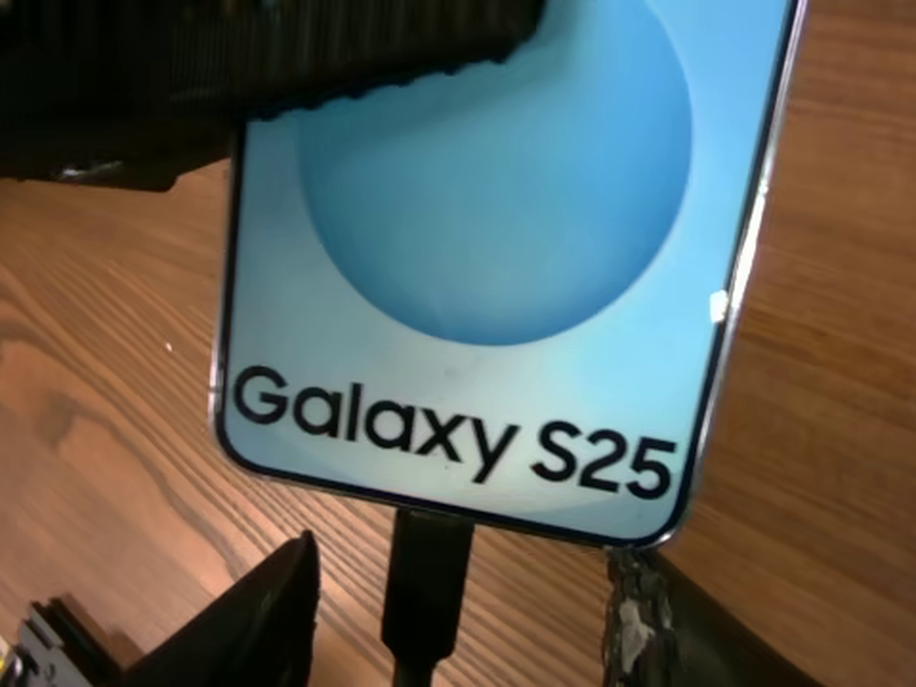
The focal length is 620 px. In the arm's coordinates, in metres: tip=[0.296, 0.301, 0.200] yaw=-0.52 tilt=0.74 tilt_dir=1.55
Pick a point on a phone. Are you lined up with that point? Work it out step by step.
Phone: pixel (495, 222)
Going straight down, the gripper lands at: (467, 569)
Offset right in the image ≈ 0.013 m
Offset up in the image ≈ 0.046 m
Image right, in the arm's axes = (cos(yaw), sin(yaw)) = (cos(-0.52), sin(-0.52)) = (0.868, -0.497)
Image up, in the arm's axes = (-sin(yaw), cos(yaw)) = (0.497, 0.868)
Move = offset right × image right + offset up × image up = 0.013 × (0.868, -0.497) + 0.046 × (0.497, 0.868) = (0.034, 0.033) m
Goal = tip + move = (0.296, 0.301) + (0.034, 0.033) = (0.330, 0.334) m
Distance to move = √(0.034² + 0.033²) = 0.047 m
Lined up (within 0.02 m)? 0.047 ≥ 0.02, so no
